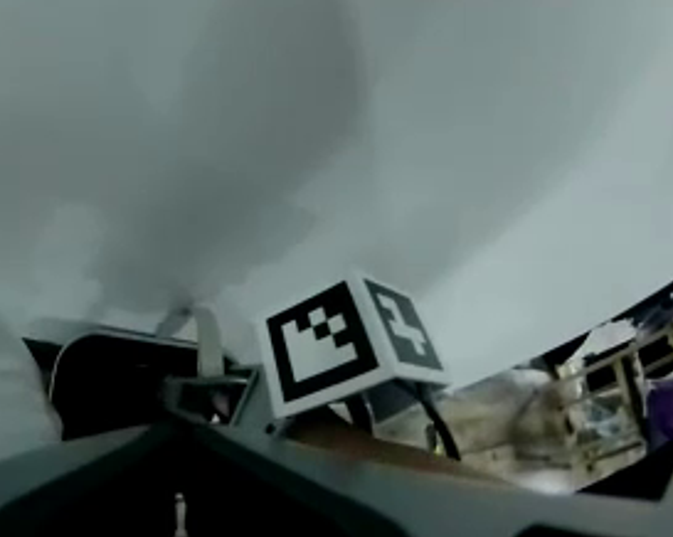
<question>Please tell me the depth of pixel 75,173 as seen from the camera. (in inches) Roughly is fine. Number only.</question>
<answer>7</answer>
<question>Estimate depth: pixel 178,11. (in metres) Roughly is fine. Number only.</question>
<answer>0.12</answer>
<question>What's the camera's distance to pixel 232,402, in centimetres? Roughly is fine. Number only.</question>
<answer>22</answer>
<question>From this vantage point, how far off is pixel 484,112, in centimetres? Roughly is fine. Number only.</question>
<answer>22</answer>
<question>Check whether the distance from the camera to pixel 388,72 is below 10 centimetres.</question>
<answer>Nope</answer>
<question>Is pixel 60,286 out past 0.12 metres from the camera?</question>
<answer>Yep</answer>
